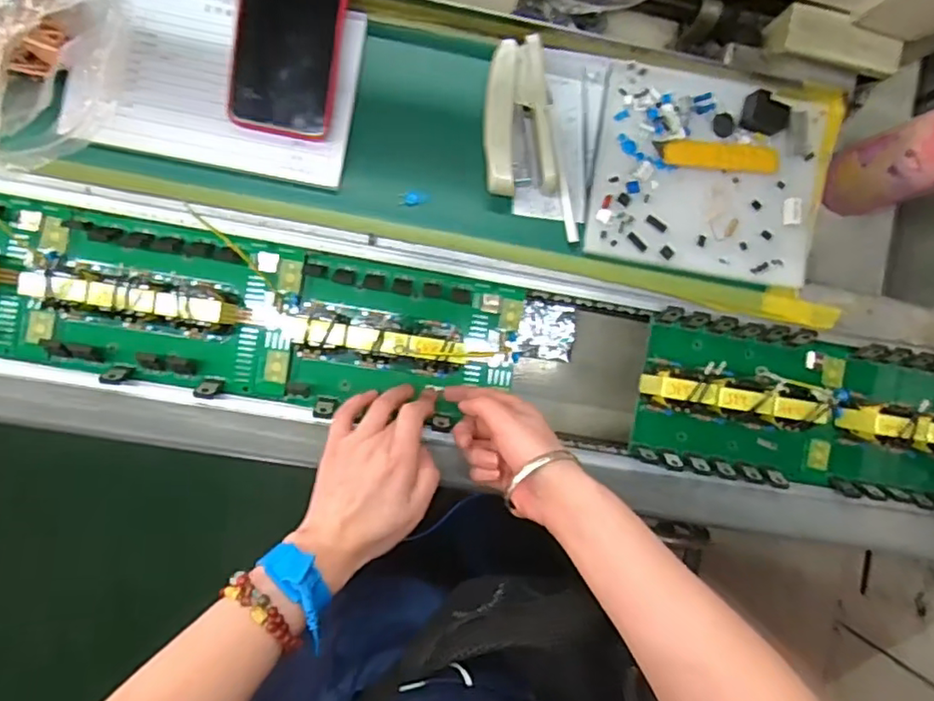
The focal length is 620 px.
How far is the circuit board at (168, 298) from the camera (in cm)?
46.1
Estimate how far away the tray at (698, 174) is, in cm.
49.9
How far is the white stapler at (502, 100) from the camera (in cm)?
48.4
